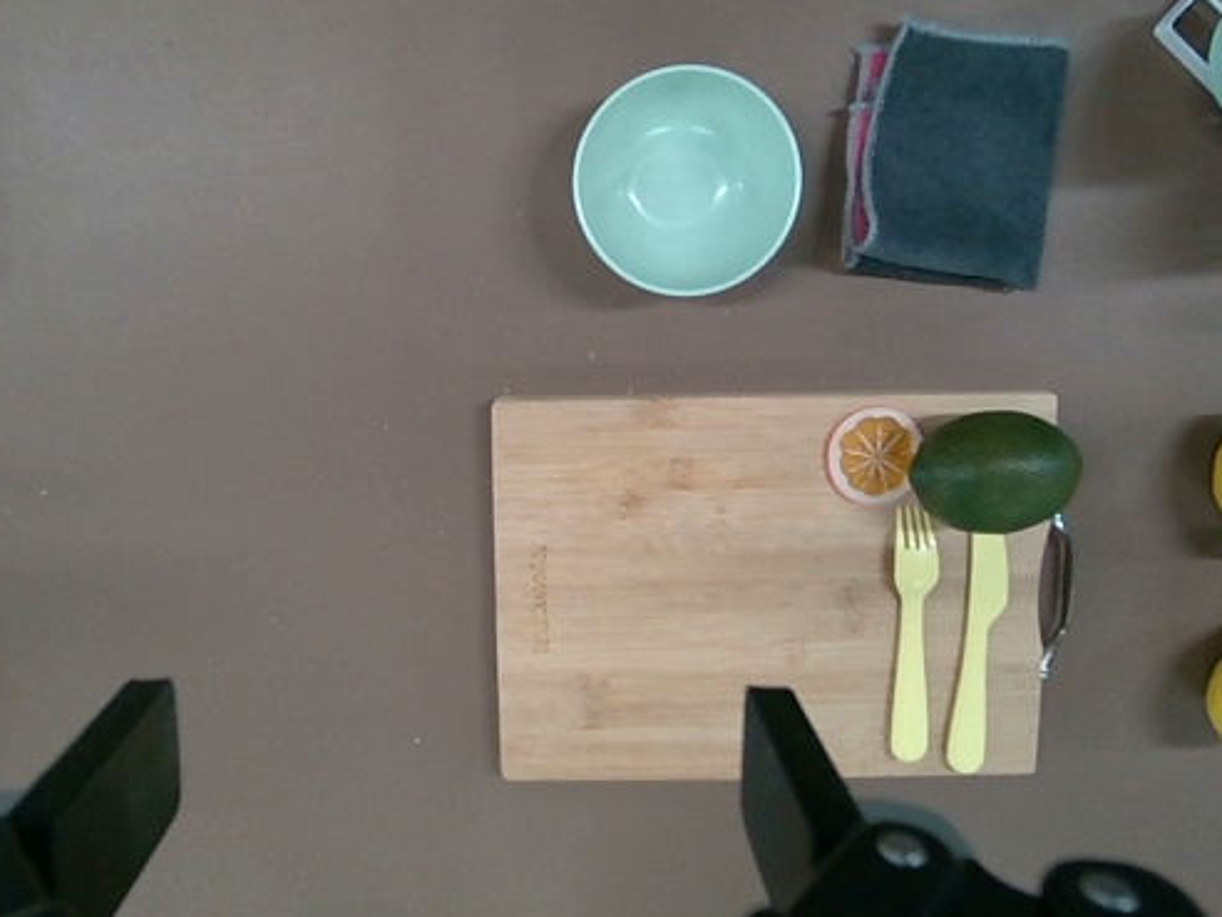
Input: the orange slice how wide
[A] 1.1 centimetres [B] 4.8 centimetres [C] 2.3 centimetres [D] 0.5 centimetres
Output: B
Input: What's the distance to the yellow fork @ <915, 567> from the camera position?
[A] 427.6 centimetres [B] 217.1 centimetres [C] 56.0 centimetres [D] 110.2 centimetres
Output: C
